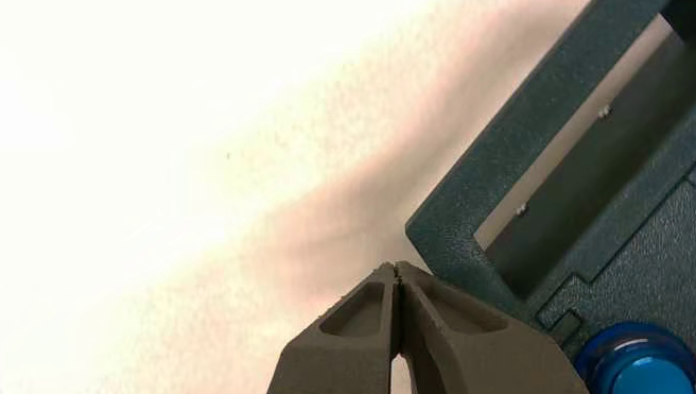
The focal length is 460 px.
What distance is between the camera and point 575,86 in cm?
12.3

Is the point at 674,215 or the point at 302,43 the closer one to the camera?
the point at 674,215

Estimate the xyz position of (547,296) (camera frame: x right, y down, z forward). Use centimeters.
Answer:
(5.6, 2.8, 12.6)

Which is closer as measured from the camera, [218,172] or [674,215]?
[674,215]

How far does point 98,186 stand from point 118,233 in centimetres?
2.4

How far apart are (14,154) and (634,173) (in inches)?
10.14

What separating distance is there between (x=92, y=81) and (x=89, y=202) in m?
0.057

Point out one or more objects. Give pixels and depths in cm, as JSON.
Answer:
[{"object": "blue button", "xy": [649, 389], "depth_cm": 11.7}]

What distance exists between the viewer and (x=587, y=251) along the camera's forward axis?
4.86 inches

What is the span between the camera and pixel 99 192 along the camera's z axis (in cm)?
21.9

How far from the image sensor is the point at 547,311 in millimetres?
126

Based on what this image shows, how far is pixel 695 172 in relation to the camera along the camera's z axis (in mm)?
120

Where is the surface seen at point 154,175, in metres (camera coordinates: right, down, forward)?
(-0.090, -0.010, 0.217)

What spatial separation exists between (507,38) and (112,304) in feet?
0.717

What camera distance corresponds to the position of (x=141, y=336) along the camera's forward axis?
21.9 centimetres

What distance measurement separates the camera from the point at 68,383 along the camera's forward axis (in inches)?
8.79

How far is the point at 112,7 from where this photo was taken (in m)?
0.217
